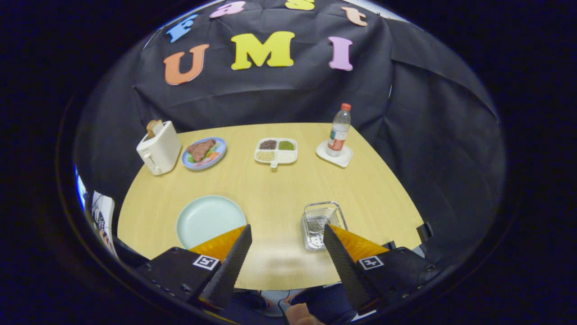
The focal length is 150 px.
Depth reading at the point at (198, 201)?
33.1 cm
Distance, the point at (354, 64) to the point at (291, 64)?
38.8 cm
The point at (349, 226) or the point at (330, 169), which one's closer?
the point at (349, 226)
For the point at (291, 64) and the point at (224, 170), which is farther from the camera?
the point at (291, 64)
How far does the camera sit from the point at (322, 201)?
39.3 cm
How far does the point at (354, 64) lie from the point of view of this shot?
59.9 cm
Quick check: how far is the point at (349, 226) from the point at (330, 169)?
24.3 cm
